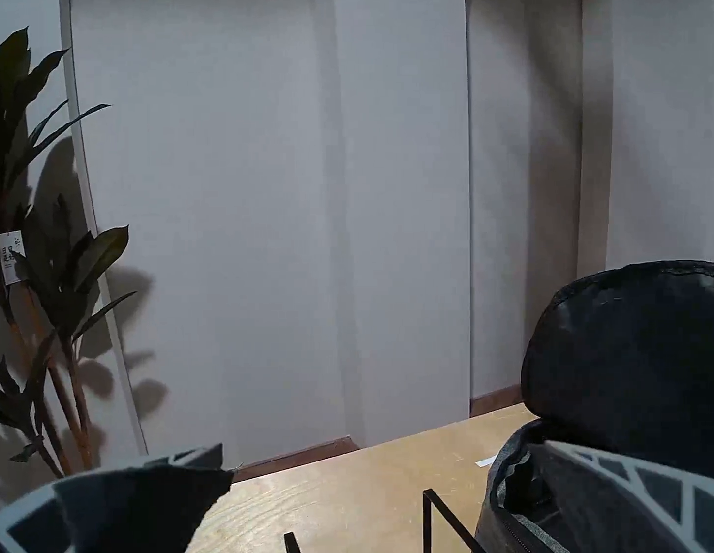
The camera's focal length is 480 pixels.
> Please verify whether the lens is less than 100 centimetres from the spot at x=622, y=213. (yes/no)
no
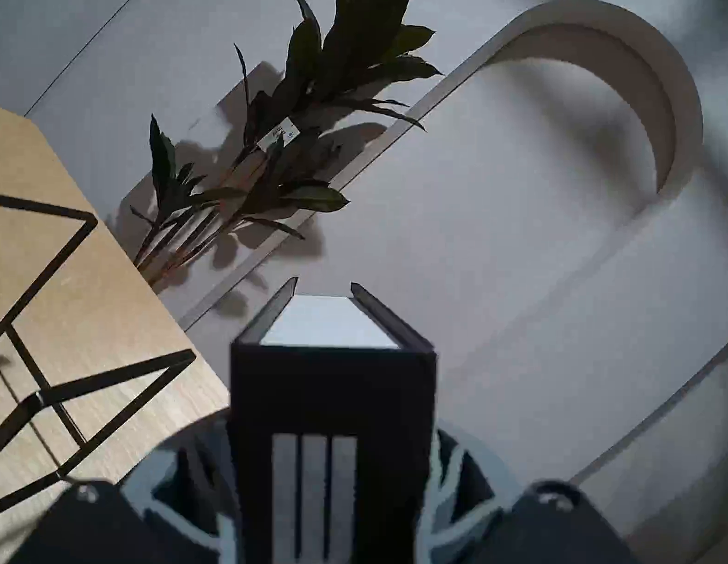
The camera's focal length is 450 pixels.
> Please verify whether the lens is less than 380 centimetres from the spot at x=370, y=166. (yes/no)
yes
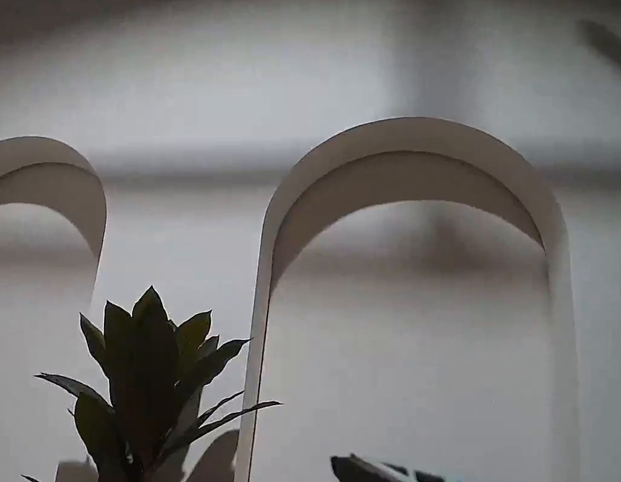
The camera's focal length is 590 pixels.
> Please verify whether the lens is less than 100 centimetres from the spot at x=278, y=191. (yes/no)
no
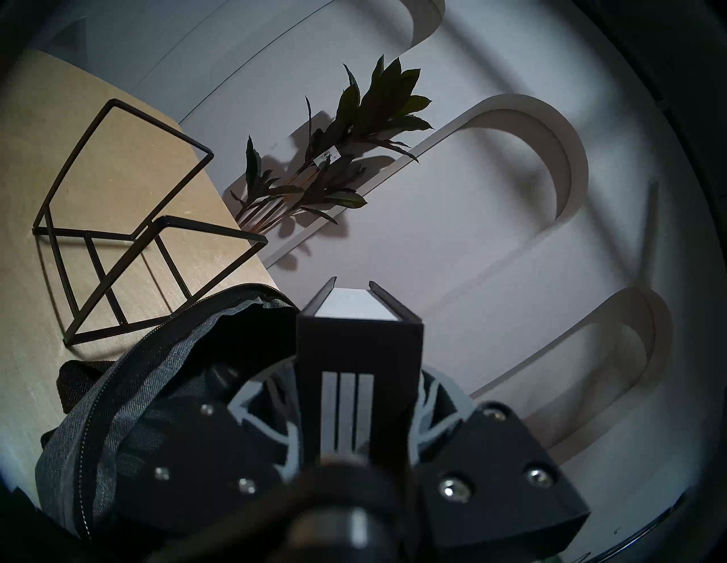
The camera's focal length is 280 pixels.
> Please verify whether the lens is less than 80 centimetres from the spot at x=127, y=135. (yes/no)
yes
